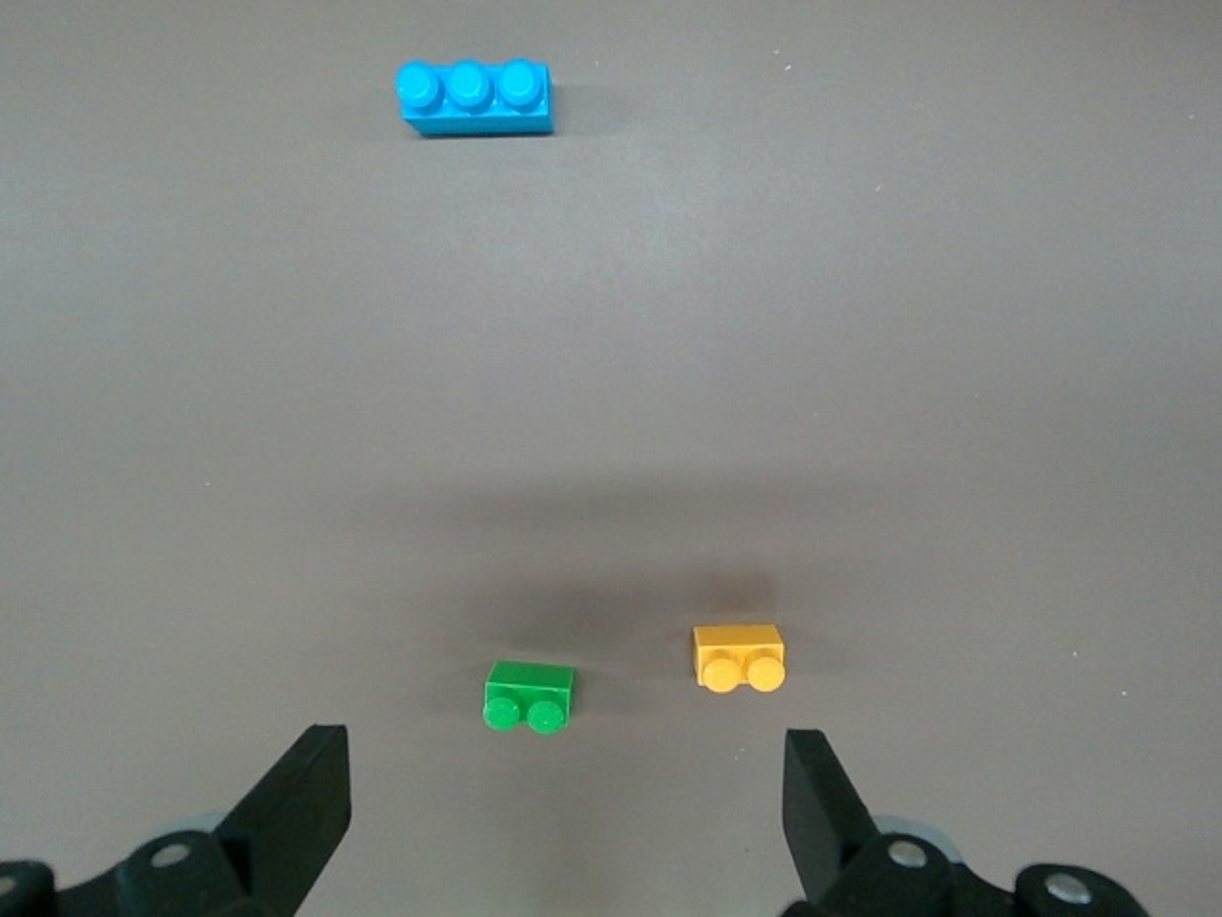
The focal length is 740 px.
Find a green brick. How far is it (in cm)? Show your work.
Pixel: (524, 692)
Edge pixels: (485, 694), (570, 701)
Size in the image = √((570 − 485)² + (701 − 694)²) = 85 px
True size ≈ 6.2 cm
Depth = focal length × true size ÷ size in the image = 740 × 6.2 ÷ 85 = 54.0 cm
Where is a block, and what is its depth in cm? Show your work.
Pixel: (468, 96)
Edge pixels: (400, 99), (550, 96)
Size in the image = √((550 − 400)² + (99 − 96)²) = 150 px
True size ≈ 9.3 cm
Depth = focal length × true size ÷ size in the image = 740 × 9.3 ÷ 150 = 45.9 cm
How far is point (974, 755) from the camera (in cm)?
58.5
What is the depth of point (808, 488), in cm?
54.7
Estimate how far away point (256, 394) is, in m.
0.539
